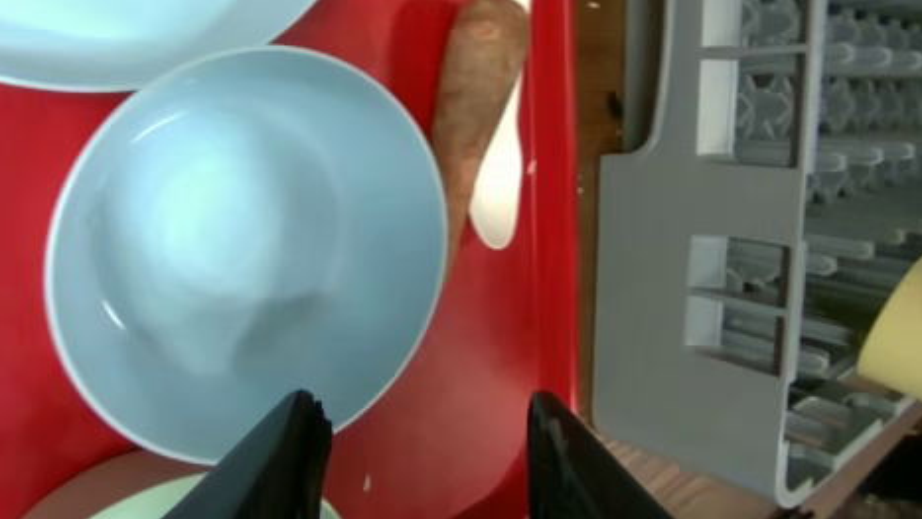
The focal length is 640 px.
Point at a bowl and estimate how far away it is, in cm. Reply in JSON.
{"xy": [243, 255], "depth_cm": 22.3}
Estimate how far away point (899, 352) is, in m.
0.340
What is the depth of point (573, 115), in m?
0.303
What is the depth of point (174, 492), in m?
0.174
